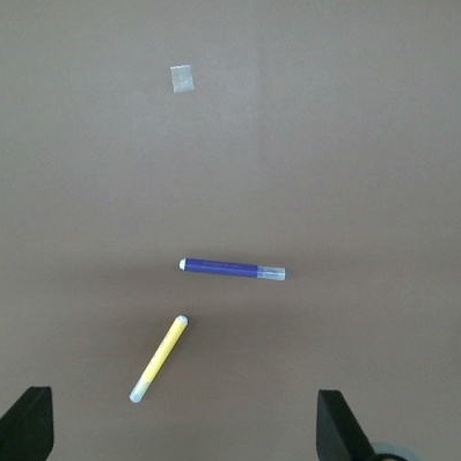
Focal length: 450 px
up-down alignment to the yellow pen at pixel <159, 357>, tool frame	Down by 0.14 meters.
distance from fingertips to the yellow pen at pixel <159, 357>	0.43 meters.
